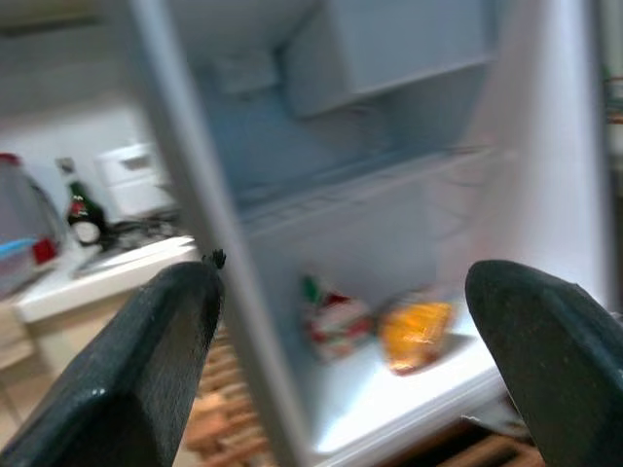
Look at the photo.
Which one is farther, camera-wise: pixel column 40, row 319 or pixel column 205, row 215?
pixel column 40, row 319
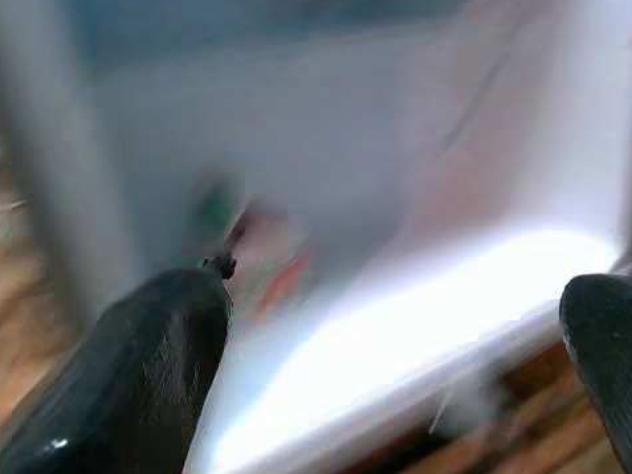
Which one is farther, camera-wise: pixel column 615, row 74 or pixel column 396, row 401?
pixel column 615, row 74
